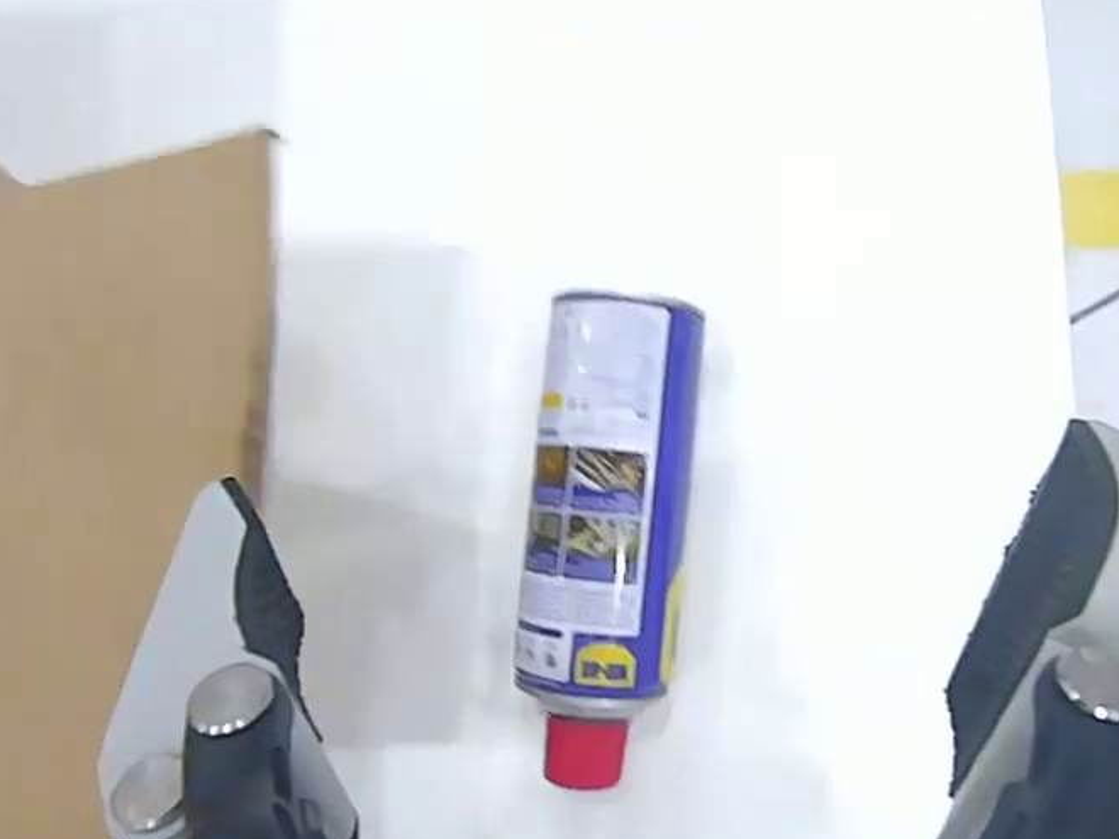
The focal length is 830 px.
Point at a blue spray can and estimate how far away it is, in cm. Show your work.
Position in the image: (607, 522)
Endpoints: (580, 790), (628, 298)
Size in pixels = √((628 − 580)² + (790 − 298)²) = 494 px
Actual size ≈ 19.1 cm
Depth = focal length × actual size ÷ size in pixels = 830 × 19.1 ÷ 494 = 32.1 cm
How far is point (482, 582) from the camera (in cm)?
37.2
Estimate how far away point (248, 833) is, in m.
0.075
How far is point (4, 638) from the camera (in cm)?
22.1
